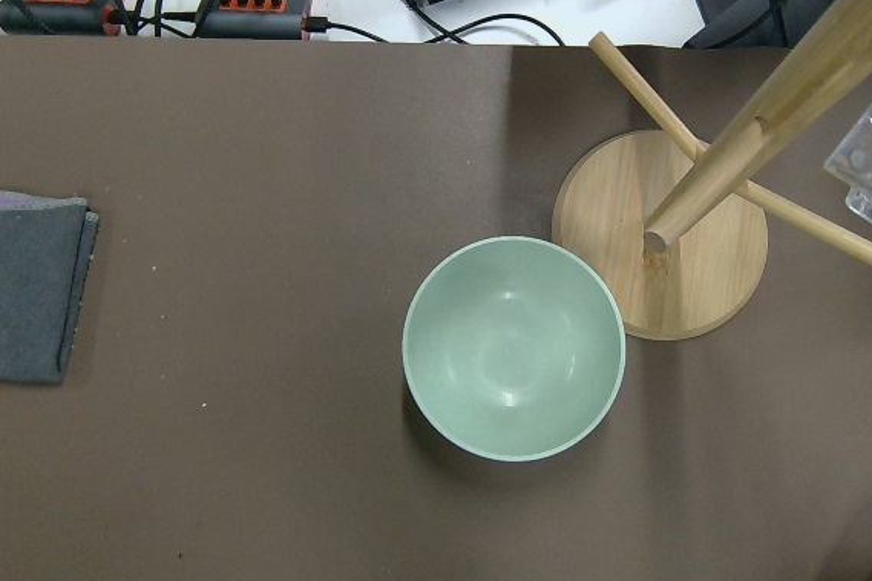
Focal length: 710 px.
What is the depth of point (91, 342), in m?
0.479
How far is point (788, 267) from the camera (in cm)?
50.1
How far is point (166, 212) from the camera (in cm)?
50.3
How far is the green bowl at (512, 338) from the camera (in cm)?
42.9
